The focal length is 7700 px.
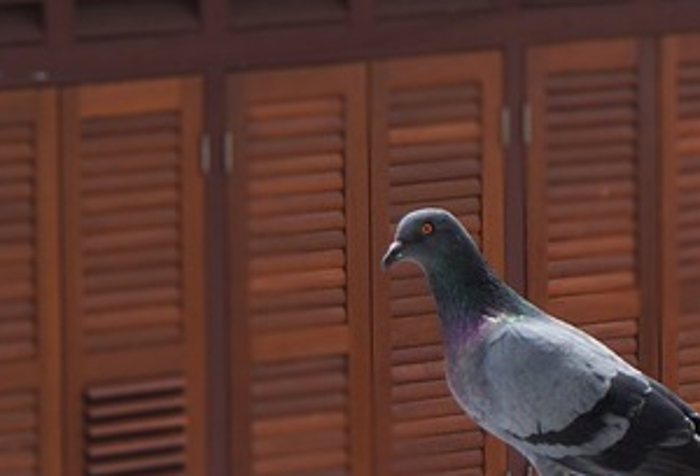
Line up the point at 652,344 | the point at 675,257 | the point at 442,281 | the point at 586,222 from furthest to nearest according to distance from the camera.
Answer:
the point at 675,257 > the point at 586,222 > the point at 652,344 > the point at 442,281

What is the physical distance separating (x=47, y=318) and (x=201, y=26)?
0.84 metres

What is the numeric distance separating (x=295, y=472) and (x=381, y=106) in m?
1.01

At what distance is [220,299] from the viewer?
1990 centimetres

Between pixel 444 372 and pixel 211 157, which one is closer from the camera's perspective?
pixel 444 372

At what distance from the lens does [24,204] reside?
19487 mm

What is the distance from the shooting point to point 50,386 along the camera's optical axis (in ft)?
65.1

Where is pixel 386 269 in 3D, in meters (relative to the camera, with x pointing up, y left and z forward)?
(-0.03, -0.04, 7.63)

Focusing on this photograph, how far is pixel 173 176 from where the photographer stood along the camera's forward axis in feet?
65.3

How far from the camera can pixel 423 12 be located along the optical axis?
20.2m

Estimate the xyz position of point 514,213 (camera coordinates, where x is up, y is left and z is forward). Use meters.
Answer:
(0.03, -0.19, 9.09)

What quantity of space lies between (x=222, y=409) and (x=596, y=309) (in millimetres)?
10882

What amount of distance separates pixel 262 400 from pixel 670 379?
449 inches

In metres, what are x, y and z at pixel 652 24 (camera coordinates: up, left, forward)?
(0.58, -0.82, 20.82)

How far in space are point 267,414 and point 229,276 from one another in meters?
0.37

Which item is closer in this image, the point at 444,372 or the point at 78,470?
the point at 444,372

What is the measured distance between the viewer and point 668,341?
991cm

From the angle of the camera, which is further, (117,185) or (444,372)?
(117,185)

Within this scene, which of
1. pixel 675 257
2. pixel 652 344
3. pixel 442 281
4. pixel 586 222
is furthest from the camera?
pixel 675 257

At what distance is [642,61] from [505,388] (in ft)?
44.3

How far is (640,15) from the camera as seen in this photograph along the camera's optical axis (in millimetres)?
20785

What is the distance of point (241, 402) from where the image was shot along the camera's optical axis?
20087mm

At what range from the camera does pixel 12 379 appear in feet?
64.8
